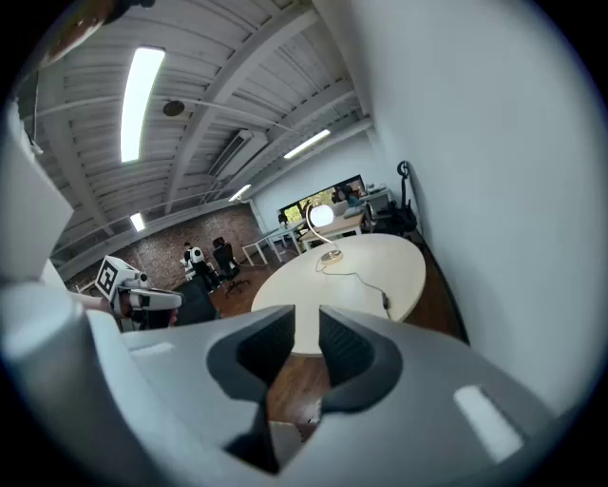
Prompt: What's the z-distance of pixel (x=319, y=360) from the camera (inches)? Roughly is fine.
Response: ~38 in

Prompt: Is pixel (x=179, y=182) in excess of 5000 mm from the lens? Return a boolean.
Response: False

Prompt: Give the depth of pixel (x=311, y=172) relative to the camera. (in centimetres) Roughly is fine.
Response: ~442 cm

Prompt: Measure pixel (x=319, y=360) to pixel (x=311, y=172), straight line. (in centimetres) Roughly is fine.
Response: ~467 cm

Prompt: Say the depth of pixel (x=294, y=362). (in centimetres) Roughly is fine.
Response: ~102 cm

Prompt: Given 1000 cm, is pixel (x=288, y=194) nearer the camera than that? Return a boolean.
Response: True

